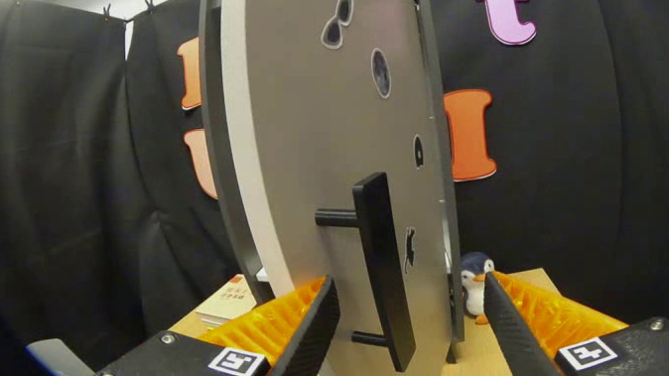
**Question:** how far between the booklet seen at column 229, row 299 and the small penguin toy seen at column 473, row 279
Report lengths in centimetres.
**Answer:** 62.3 centimeters.

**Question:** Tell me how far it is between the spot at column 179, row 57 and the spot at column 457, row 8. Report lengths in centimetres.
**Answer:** 98.0 centimeters.

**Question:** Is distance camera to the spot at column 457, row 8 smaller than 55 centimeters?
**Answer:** No.

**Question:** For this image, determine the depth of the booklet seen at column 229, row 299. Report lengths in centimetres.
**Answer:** 81.3 centimeters.

